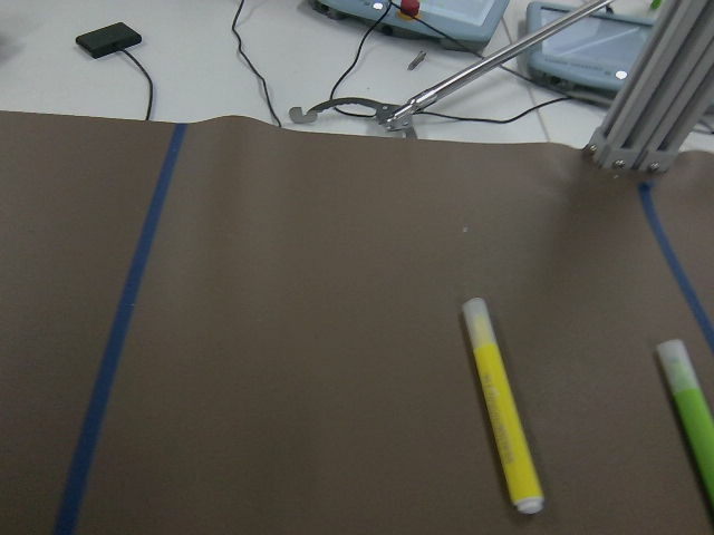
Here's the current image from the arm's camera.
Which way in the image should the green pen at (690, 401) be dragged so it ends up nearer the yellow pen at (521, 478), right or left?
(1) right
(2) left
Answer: (2) left
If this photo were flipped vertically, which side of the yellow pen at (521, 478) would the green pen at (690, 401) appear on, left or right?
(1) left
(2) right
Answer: (2) right
